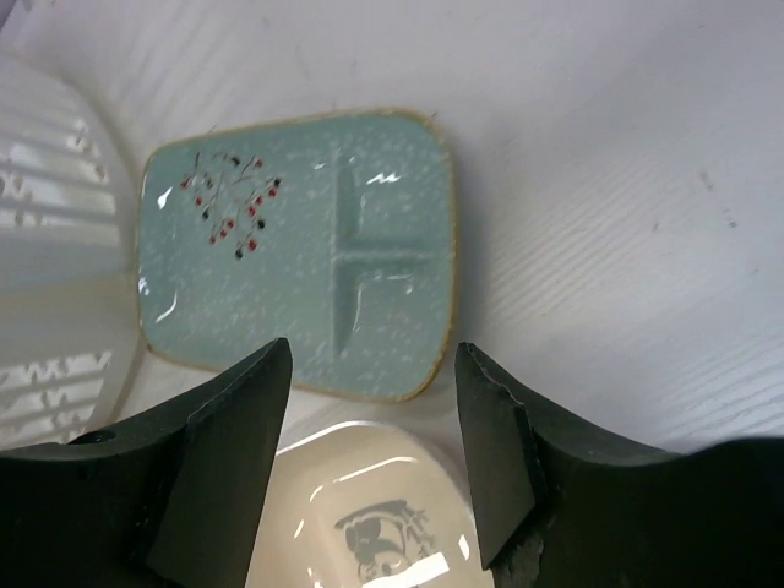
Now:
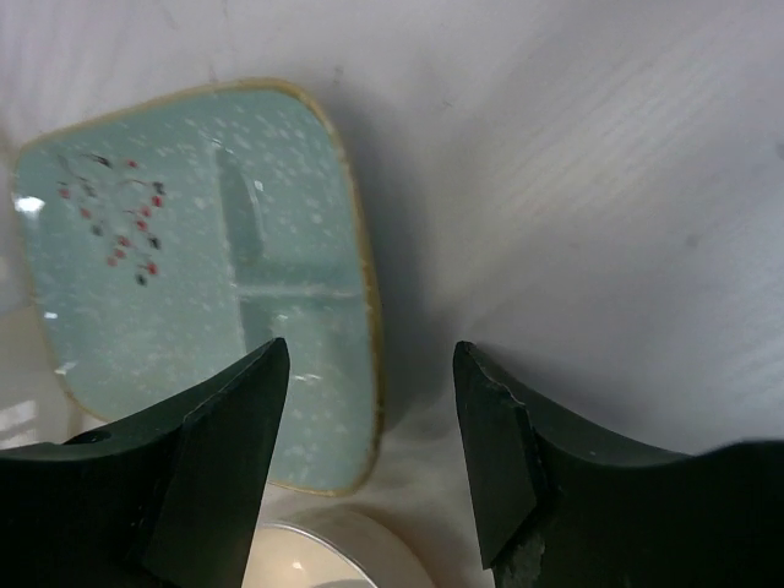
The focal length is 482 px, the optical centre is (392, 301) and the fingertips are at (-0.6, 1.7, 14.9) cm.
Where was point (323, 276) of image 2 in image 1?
[409, 245]
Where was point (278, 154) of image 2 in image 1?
[387, 162]
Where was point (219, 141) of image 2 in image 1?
[343, 150]
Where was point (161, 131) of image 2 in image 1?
[298, 140]
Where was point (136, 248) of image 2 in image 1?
[241, 228]
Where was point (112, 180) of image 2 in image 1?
[234, 176]
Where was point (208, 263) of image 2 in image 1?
[308, 239]
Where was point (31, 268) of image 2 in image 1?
[139, 241]
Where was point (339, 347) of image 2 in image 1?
[412, 300]
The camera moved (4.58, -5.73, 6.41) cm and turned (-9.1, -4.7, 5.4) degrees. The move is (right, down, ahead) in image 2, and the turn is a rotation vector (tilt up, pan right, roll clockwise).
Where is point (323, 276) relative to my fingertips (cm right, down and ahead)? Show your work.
Match in image 1: (409, 245)
Lens distortion: small
With the camera's turn undone = (409, 245) rotated by (9.1, 4.7, -5.4) degrees = (441, 161)
Parallax in x = 441 - 323 = 118 px
Pixels from centre = 441 - 392 = 49 px
Depth = (focal length × move right - pixels from centre × move ahead) / parallax = (482 × 4.58 - 49 × 6.41) / 118 = (2207.56 - 314.09) / 118 = 1893.47 / 118 = 16.0 cm
Right of the camera = (x - centre x) × depth / focal length = (323 - 392) × 16.0 / 482 = -2.3 cm
Down from the camera = (y - centre y) × depth / focal length = (276 - 301) × 16.0 / 482 = -0.8 cm
Offset = (right, down, depth) - fingertips = (-2.3, -0.8, 16.0) - (-0.6, 1.7, 14.9) = (-1.7, -2.5, 1.1) cm
Between the fingers? no
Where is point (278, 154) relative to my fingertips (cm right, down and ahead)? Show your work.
Match in image 1: (387, 162)
Lens distortion: small
With the camera's turn undone = (387, 162) rotated by (9.1, 4.7, -5.4) degrees = (410, 73)
Parallax in x = 410 - 278 = 132 px
Pixels from centre = 410 - 392 = 18 px
Depth = (focal length × move right - pixels from centre × move ahead) / parallax = (482 × 4.58 - 18 × 6.41) / 132 = (2207.56 - 115.38) / 132 = 2092.18 / 132 = 15.8 cm
Right of the camera = (x - centre x) × depth / focal length = (278 - 392) × 15.8 / 482 = -3.7 cm
Down from the camera = (y - centre y) × depth / focal length = (154 - 301) × 15.8 / 482 = -4.8 cm
Offset = (right, down, depth) - fingertips = (-3.7, -4.8, 15.8) - (-0.6, 1.7, 14.9) = (-3.1, -6.5, 0.9) cm
Between the fingers? no
